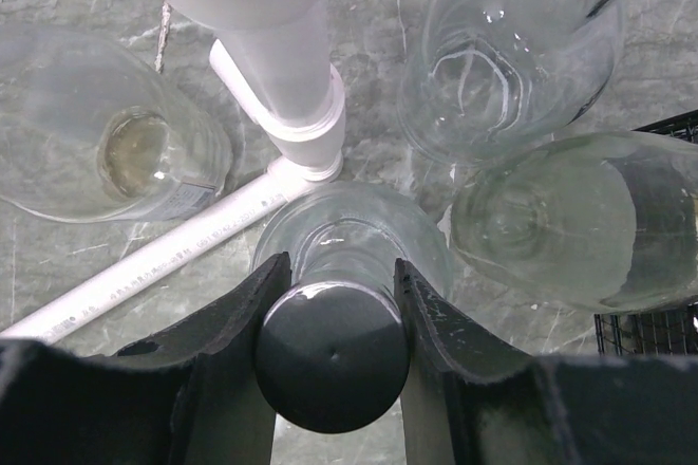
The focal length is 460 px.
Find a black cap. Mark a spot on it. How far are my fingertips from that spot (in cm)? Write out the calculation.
Where the fingertips would meet: pixel (345, 268), depth ≈ 14.9 cm
Black cap: pixel (333, 348), depth ≈ 9.7 cm
Ahead = object depth - fingertip depth = 9.7 - 14.9 = -5.2 cm
Right of the fingertips ≈ -0.1 cm
Down from the fingertips ≈ 1.1 cm
Total distance = sqrt(ahead^2 + right^2 + down^2) = sqrt((-5.2)^2 + (-0.1)^2 + 1.1^2) = 5.3 cm
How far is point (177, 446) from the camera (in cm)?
6.1
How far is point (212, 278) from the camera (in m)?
0.334
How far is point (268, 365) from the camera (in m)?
0.098
